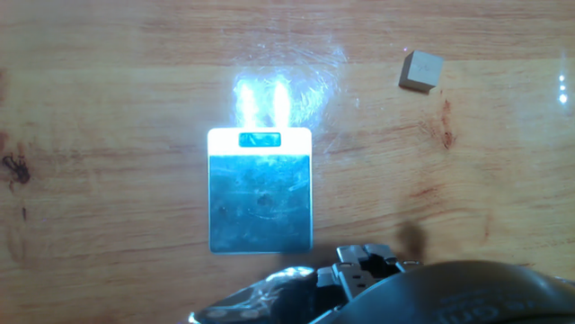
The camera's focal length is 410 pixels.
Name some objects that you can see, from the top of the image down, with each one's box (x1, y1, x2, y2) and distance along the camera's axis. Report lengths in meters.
gray cube block: [399, 50, 444, 92]; 0.398 m
digital kitchen scale: [208, 128, 313, 254]; 0.411 m

